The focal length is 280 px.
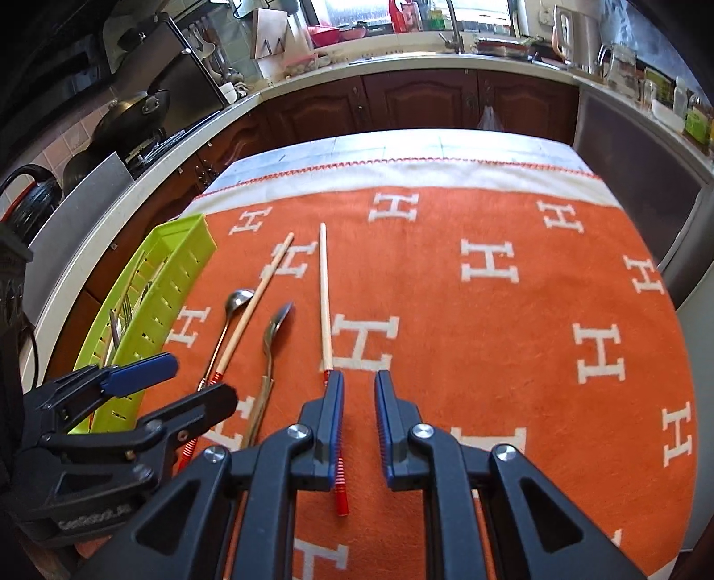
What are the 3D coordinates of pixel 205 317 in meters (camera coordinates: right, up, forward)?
(-0.142, -0.009, 0.226)

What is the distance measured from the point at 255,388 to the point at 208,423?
0.076 m

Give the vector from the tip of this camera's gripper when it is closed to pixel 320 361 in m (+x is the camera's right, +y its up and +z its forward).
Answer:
(-0.026, 0.001, 0.048)

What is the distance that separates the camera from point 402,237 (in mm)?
226

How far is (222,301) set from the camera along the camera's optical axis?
0.763 feet

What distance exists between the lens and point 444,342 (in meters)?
0.166

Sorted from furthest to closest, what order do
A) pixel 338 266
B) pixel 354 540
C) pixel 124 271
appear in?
pixel 124 271 → pixel 338 266 → pixel 354 540

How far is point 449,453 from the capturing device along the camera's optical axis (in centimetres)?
6.7

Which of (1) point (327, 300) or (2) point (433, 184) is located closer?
(1) point (327, 300)

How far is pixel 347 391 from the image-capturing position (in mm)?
162

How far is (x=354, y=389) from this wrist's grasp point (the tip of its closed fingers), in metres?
0.035

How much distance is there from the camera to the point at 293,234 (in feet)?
0.862

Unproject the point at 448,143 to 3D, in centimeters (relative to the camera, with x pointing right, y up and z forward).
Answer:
(13.1, 24.0, 33.1)

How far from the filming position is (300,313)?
0.203m

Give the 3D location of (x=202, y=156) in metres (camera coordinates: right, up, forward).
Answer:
(-0.374, 0.366, 0.508)

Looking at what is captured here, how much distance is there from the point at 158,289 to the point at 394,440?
0.246 m

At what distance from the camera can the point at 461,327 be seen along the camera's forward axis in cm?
16.9

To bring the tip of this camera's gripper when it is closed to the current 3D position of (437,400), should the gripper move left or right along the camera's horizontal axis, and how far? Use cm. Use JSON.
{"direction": "right", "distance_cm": 4.5}

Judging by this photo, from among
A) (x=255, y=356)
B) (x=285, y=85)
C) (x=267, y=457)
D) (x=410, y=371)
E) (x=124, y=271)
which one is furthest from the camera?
(x=285, y=85)

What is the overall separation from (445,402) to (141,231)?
21.75 inches

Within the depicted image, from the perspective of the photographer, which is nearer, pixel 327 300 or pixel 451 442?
pixel 451 442

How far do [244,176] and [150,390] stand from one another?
0.376m

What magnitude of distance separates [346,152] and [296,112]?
59.8cm

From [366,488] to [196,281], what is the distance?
0.258 m

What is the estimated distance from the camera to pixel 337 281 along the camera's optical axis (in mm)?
213

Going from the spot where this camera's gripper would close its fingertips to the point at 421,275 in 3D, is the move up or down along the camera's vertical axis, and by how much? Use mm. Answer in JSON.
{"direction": "up", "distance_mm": 60}

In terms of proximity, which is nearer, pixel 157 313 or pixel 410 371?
pixel 410 371
